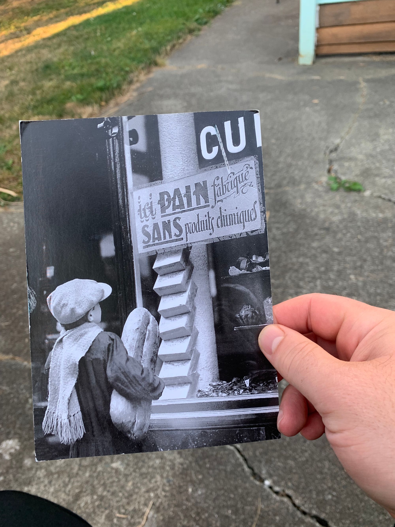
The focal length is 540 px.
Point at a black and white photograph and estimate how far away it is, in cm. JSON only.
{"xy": [146, 284], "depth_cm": 24.0}
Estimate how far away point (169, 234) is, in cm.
23.6
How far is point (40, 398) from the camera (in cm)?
23.8
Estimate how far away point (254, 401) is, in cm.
24.4
